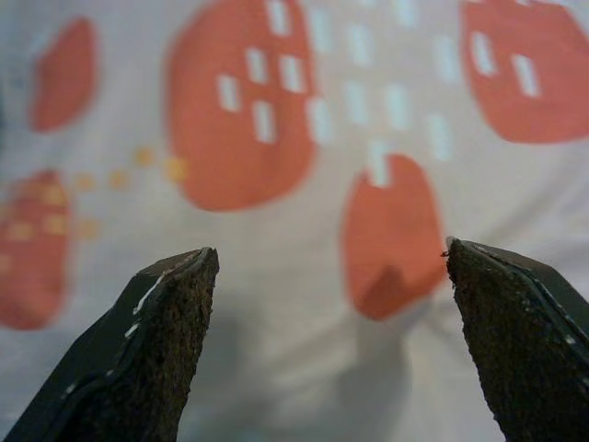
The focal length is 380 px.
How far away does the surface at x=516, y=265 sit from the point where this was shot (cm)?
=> It's about 7.6 centimetres away.
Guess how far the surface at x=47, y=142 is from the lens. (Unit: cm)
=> Close to 17.6 centimetres.
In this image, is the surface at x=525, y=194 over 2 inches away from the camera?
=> yes
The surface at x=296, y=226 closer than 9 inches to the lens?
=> yes
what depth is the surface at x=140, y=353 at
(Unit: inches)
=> The depth is 2.5 inches.
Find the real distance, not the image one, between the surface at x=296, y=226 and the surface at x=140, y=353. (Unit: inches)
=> Best guess: 3.2 inches.
